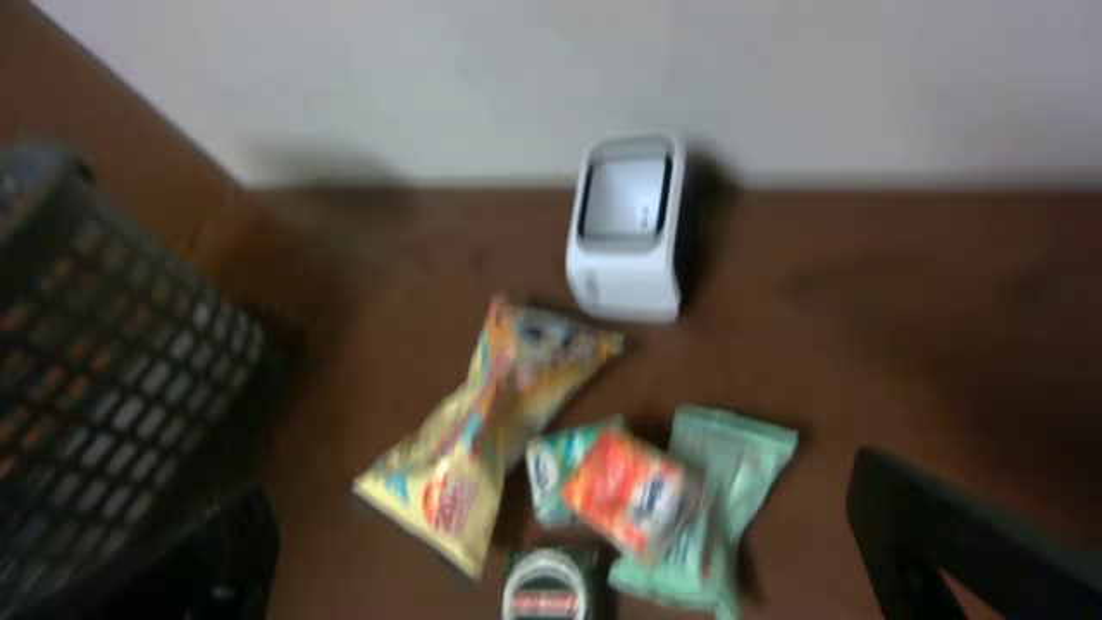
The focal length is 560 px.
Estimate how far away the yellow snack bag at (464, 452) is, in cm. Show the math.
Real size ≈ 18.3 cm
Opposite edges: (413, 533), (553, 314)
Size in the image = sqrt((553 - 413)^2 + (533 - 314)^2) = 260 px
Depth = focal length * real size / size in the image = 560 * 18.3 / 260 = 39.4 cm
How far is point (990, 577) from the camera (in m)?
0.064
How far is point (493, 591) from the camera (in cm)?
38.4
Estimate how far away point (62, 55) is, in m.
0.741
